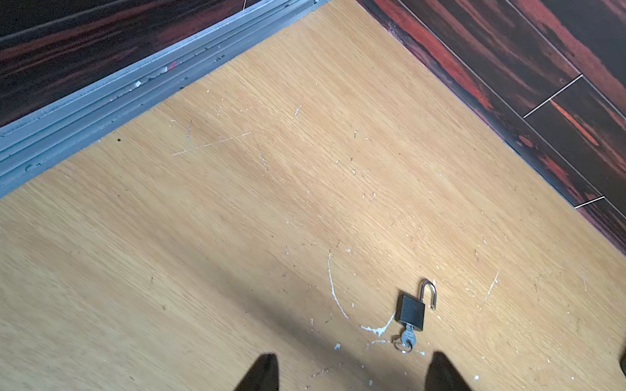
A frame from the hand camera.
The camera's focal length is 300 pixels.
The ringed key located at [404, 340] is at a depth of 312 mm.
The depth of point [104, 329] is 245 mm.
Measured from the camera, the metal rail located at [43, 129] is 318 mm away.
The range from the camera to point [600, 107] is 455 mm.
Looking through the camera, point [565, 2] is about 407 mm away.
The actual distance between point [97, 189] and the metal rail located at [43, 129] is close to 92 mm.
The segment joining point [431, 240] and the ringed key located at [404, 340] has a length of 131 mm.
